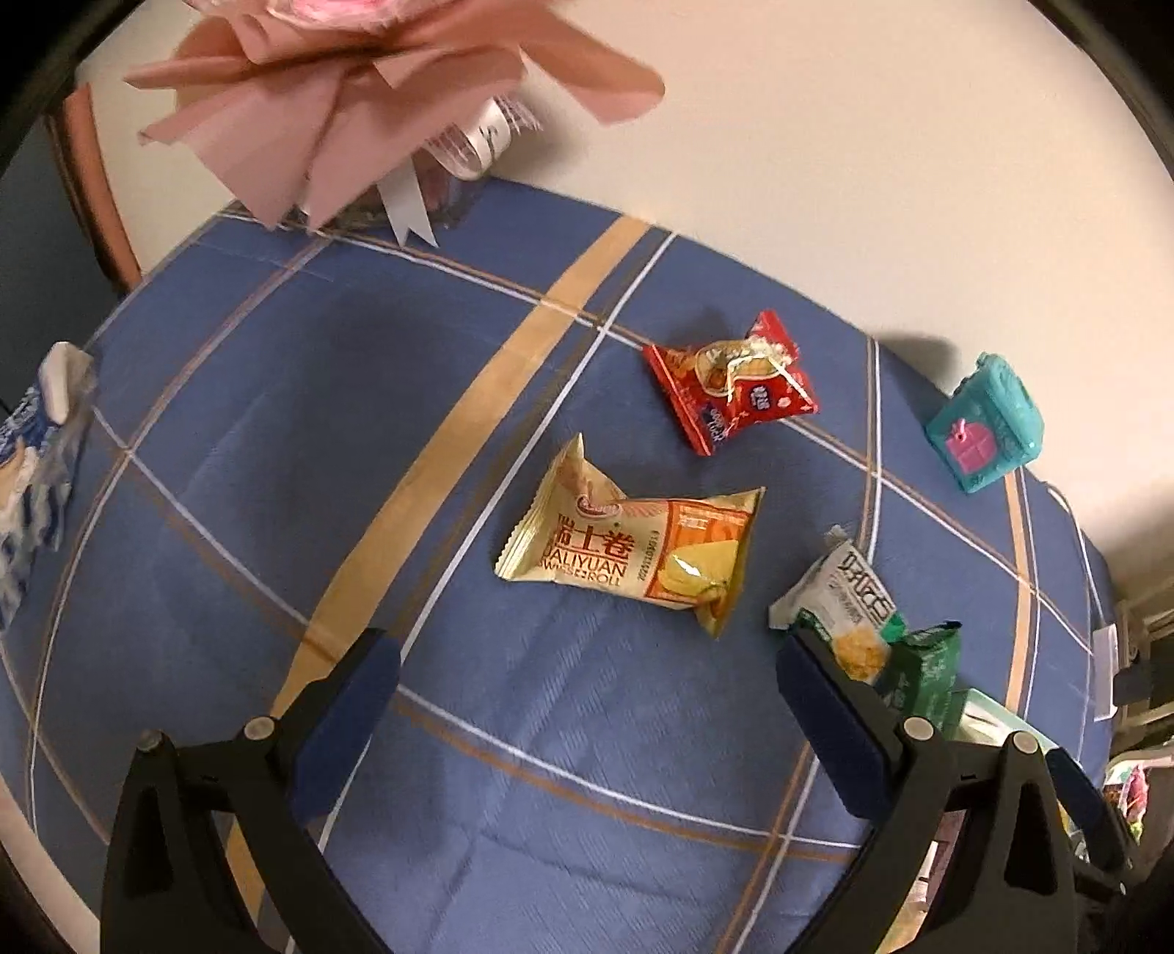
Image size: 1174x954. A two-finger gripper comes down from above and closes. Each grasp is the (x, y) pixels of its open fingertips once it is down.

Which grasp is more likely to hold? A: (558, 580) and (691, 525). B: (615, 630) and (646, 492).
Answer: B

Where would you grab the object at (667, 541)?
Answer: [[608, 622], [641, 490]]

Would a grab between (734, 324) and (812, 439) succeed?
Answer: Yes

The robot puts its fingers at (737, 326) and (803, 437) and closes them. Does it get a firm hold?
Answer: Yes

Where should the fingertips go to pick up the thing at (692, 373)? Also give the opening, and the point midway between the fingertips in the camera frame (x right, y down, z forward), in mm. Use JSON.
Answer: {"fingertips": [[727, 329], [809, 439]], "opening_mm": 86, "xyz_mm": [108, -73, 245]}

